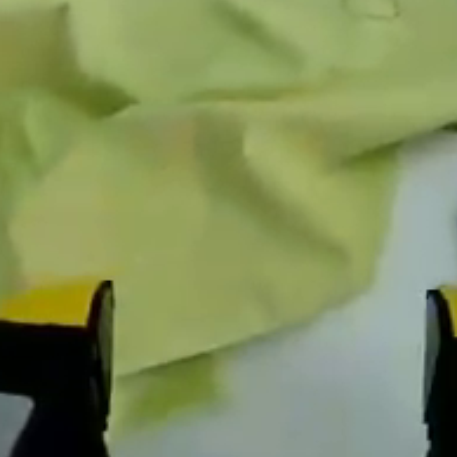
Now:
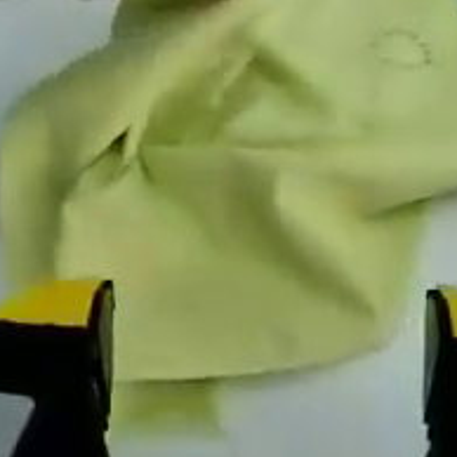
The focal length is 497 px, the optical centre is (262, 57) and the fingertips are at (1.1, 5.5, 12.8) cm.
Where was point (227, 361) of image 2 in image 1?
[211, 330]
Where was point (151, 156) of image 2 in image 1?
[125, 114]
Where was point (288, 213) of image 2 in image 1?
[259, 163]
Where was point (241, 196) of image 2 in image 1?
[211, 149]
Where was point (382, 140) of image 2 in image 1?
[351, 89]
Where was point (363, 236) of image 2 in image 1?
[334, 184]
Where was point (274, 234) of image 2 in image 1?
[245, 185]
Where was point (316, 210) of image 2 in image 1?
[287, 160]
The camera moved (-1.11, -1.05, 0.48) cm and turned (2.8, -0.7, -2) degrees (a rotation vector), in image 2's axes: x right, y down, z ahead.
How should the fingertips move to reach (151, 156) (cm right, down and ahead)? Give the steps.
In image 1: (125, 114)
Lens distortion: too large to triangulate
Depth by eye ≈ 20.3 cm
Right of the camera ≈ -4.7 cm
Down from the camera ≈ 4.2 cm
Offset = (right, down, depth) - fingertips = (-4.7, 4.2, 20.3) - (1.1, 5.5, 12.8) = (-5.8, -1.3, 7.5) cm
Is that point where the fingertips would close? no
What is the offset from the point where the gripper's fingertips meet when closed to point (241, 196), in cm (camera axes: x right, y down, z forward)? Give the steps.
In image 1: (211, 149)
Lens distortion: small
Without the rotation = (211, 149) rotated by (-2.8, 0.7, 2) degrees = (213, 172)
Parallax in x = 213 - 241 = -28 px
Pixels from centre = 213 - 262 = -49 px
Depth = (focal length × move right - pixels from centre × move ahead) / parallax = (497 × (-1.11) - (-49) × 0.48) / (-28) = (-551.67 - (-23.52)) / (-28) = -528.15 / (-28) = 18.9 cm
Right of the camera = (x - centre x) × depth / focal length = (241 - 262) × 18.9 / 497 = -0.8 cm
Down from the camera = (y - centre y) × depth / focal length = (196 - 57) × 18.9 / 497 = 5.3 cm
Offset = (right, down, depth) - fingertips = (-0.8, 5.3, 18.9) - (1.1, 5.5, 12.8) = (-1.9, -0.2, 6.1) cm
Is that point where the fingertips would close? no
